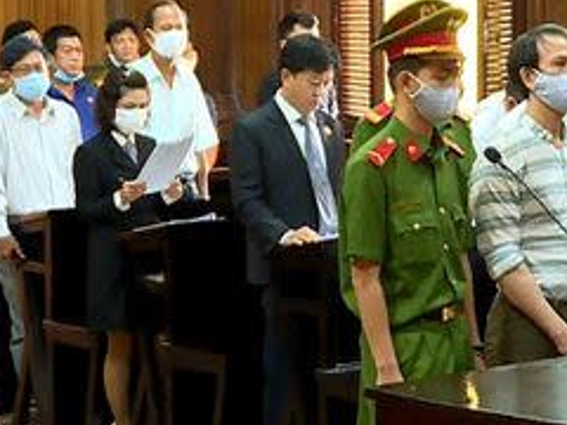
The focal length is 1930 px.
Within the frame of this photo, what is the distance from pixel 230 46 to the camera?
995cm

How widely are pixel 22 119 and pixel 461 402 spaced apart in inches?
180

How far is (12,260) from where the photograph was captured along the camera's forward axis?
738 cm

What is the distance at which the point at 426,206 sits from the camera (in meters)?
4.71

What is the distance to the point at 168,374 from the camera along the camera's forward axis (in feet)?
21.8

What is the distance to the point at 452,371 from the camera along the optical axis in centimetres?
478

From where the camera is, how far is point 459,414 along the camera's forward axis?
3.64 meters

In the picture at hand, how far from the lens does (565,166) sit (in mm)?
4888

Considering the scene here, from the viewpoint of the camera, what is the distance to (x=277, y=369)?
6.22 metres

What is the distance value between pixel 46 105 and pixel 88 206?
4.21ft

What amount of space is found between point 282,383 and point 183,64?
290 cm

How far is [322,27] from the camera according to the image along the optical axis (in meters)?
9.47

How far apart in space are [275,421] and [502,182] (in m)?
1.68

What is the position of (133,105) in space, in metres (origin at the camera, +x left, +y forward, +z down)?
(0.54, 6.96, -0.39)

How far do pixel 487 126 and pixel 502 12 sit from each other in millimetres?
1497

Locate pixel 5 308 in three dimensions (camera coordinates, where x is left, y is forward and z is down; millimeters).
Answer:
(1133, 7838, 390)

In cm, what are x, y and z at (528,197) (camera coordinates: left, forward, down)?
(-61, 486, -4)

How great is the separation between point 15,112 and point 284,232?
210cm
